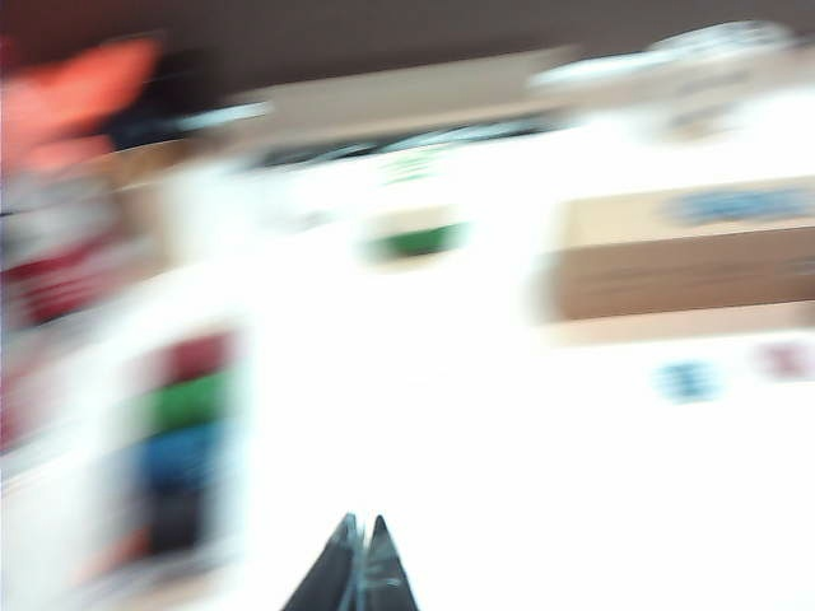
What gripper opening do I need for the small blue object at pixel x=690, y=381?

about 3.6 centimeters

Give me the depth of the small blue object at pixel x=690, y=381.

about 38.9 centimeters

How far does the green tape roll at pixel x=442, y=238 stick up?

about 2.8 centimeters

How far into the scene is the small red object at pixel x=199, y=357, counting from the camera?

about 39.7 centimeters

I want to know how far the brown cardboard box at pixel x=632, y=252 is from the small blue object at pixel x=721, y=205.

about 7.9 centimeters

